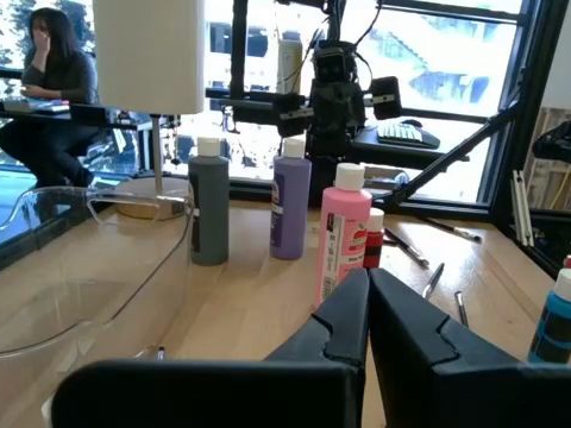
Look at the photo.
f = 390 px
State the lateral offset of the grey bottle seen at 208,165 with respect to the gripper tips. Answer: 155 millimetres to the left
State the lateral offset of the purple bottle seen at 290,165 with respect to the gripper tips. Answer: 61 millimetres to the left
How far does the pink bottle seen at 345,207 sit from the gripper fingertips? Answer: 265 millimetres
Is the gripper going to be short of the purple bottle seen at 290,165 even after moving 190 millimetres in the direction it points? True or false? Answer: true
How far in front of the tool tip does the grey bottle seen at 208,165 sit along the tool axis, ignoring sideways offset? Answer: 352 millimetres
